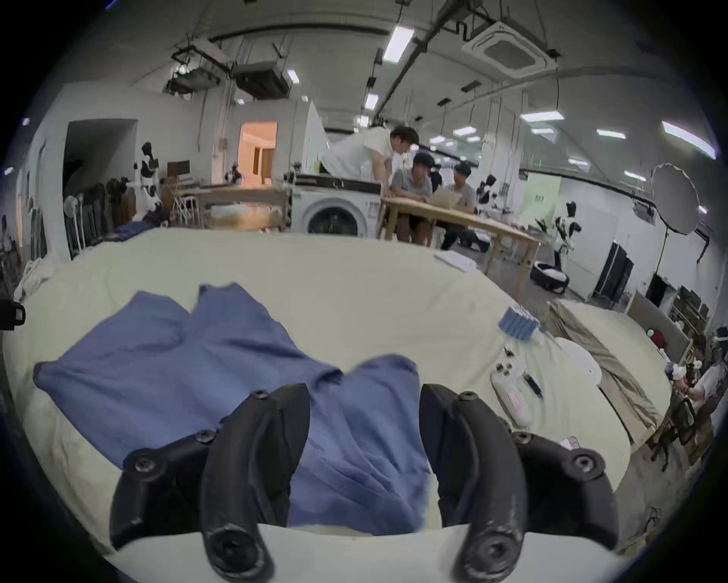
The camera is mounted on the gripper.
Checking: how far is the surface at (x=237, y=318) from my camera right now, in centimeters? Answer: 34 centimeters
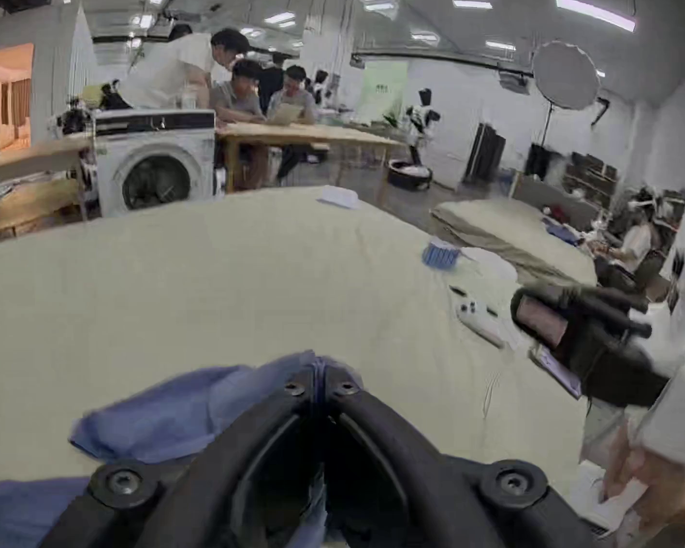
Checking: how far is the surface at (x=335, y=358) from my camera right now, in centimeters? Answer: 38 centimeters
